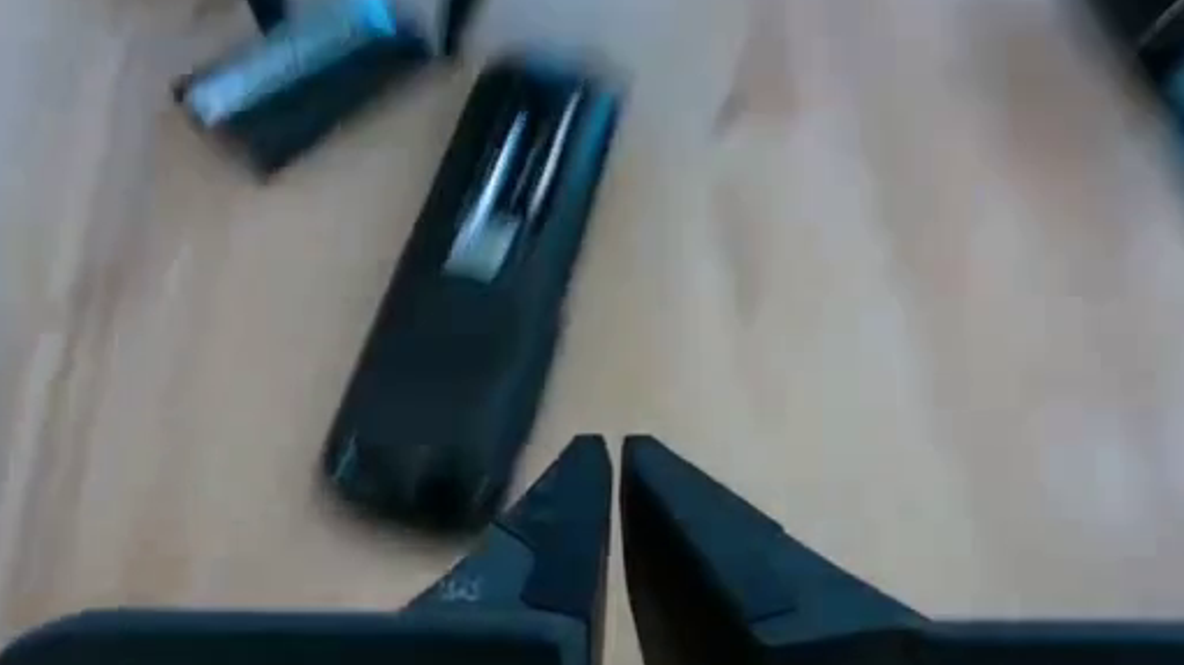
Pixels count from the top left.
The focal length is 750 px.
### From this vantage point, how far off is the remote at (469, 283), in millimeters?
The remote at (469, 283) appears at a camera distance of 182 mm.

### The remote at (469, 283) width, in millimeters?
The remote at (469, 283) is approximately 43 mm in width.

